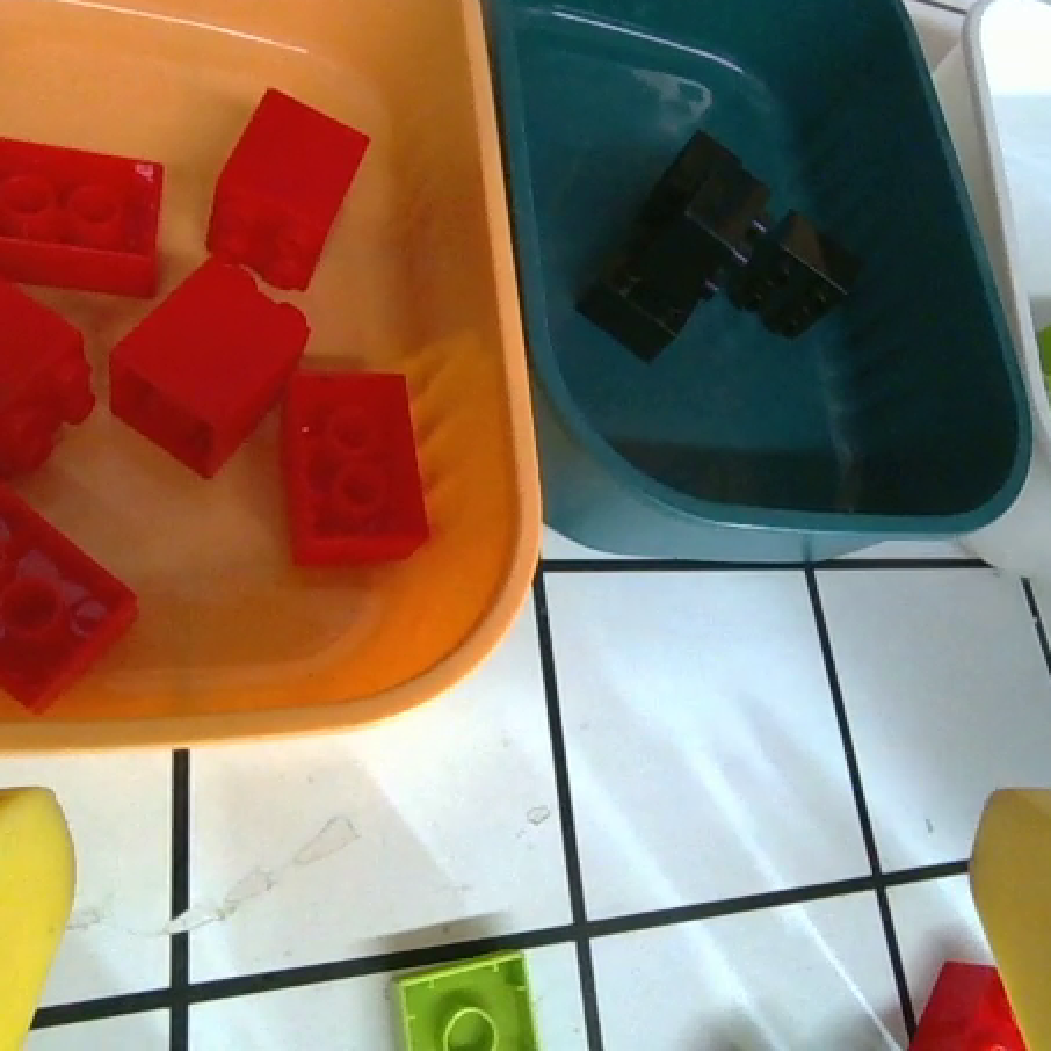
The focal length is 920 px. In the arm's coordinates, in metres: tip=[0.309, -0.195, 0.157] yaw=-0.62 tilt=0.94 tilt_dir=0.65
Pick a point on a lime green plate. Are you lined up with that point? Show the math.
Lime green plate: pixel (465, 1010)
Going straight down, the gripper lands at: (282, 871)
Gap right in the picture ≈ 0.042 m
Gap up in the picture ≈ -0.030 m
Picture right, in the arm's axes = (cos(yaw), sin(yaw)) = (cos(-0.62), sin(-0.62)) = (0.814, -0.581)
Picture up, in the arm's axes = (-sin(yaw), cos(yaw)) = (0.581, 0.814)
Move = gap right · picture right + gap up · picture up = 0.042 · (0.814, -0.581) + (-0.030) · (0.581, 0.814) = (0.017, -0.049) m
New position = tip + move = (0.309, -0.195) + (0.017, -0.049) = (0.326, -0.244) m
Length of the move = √(0.017² + (-0.049)²) = 0.052 m
Lined up (within 0.02 m)? 0.052 ≥ 0.02, so no
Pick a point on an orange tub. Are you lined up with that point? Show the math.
Orange tub: pixel (465, 518)
Going straight down, the gripper lands at: (282, 871)
Gap right in the picture ≈ 0.030 m
Gap up in the picture ≈ 0.080 m
Picture right, in the arm's axes = (cos(yaw), sin(yaw)) = (cos(-0.62), sin(-0.62)) = (0.814, -0.581)
Picture up, in the arm's axes = (-sin(yaw), cos(yaw)) = (0.581, 0.814)
Move = gap right · picture right + gap up · picture up = 0.030 · (0.814, -0.581) + 0.080 · (0.581, 0.814) = (0.071, 0.048) m
New position = tip + move = (0.309, -0.195) + (0.071, 0.048) = (0.380, -0.147) m
Length of the move = √(0.071² + 0.048²) = 0.086 m
Lined up (within 0.02 m)? 0.086 ≥ 0.02, so no
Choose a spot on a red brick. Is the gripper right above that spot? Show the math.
Red brick: pixel (968, 1010)
Going straight down, the gripper lands at: (282, 871)
Gap right in the picture ≈ 0.191 m
Gap up in the picture ≈ -0.035 m
Picture right, in the arm's axes = (cos(yaw), sin(yaw)) = (cos(-0.62), sin(-0.62)) = (0.814, -0.581)
Picture up, in the arm's axes = (-sin(yaw), cos(yaw)) = (0.581, 0.814)
Move = gap right · picture right + gap up · picture up = 0.191 · (0.814, -0.581) + (-0.035) · (0.581, 0.814) = (0.135, -0.139) m
New position = tip + move = (0.309, -0.195) + (0.135, -0.139) = (0.444, -0.334) m
Length of the move = √(0.135² + (-0.139)²) = 0.194 m
Lined up (within 0.02 m)? 0.194 ≥ 0.02, so no
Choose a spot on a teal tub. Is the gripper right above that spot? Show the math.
Teal tub: pixel (929, 472)
Going straight down, the gripper lands at: (282, 871)
Gap right in the picture ≈ 0.187 m
Gap up in the picture ≈ 0.121 m
Picture right, in the arm's axes = (cos(yaw), sin(yaw)) = (cos(-0.62), sin(-0.62)) = (0.814, -0.581)
Picture up, in the arm's axes = (-sin(yaw), cos(yaw)) = (0.581, 0.814)
Move = gap right · picture right + gap up · picture up = 0.187 · (0.814, -0.581) + 0.121 · (0.581, 0.814) = (0.223, -0.010) m
New position = tip + move = (0.309, -0.195) + (0.223, -0.010) = (0.532, -0.205) m
Length of the move = √(0.223² + (-0.010)²) = 0.223 m
Lined up (within 0.02 m)? 0.223 ≥ 0.02, so no
